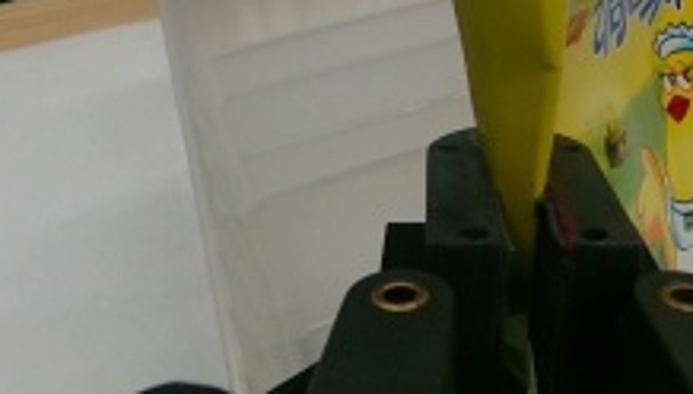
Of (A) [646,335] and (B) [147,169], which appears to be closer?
(A) [646,335]

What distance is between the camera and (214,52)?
0.257 m

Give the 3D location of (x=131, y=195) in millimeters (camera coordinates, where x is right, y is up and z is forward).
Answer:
(-85, 1, 292)

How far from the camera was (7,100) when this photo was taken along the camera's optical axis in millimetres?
343

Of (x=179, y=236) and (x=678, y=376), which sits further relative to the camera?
(x=179, y=236)

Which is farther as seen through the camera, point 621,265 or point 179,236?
point 179,236

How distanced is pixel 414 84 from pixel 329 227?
56 millimetres

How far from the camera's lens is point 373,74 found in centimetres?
23.1

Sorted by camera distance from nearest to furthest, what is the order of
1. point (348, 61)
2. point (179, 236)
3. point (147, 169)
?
point (348, 61) → point (179, 236) → point (147, 169)

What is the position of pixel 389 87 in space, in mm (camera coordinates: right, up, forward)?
(15, 37, 230)

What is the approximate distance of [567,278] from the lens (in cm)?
7.7

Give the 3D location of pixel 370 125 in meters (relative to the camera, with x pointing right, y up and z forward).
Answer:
(0.008, 0.024, 0.227)

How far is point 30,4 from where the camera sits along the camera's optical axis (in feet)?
1.456

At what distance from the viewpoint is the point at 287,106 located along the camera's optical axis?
0.227 m

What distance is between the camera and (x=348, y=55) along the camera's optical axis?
237 millimetres

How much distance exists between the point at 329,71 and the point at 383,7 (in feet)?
0.219

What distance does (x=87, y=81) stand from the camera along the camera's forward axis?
1.141 ft

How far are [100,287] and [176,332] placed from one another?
37mm

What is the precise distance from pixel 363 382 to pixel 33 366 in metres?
0.211

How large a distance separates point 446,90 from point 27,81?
8.82 inches

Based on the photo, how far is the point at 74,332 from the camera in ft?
0.819

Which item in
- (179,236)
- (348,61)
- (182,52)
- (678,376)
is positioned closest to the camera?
(678,376)

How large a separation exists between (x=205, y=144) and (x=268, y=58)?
0.192 ft
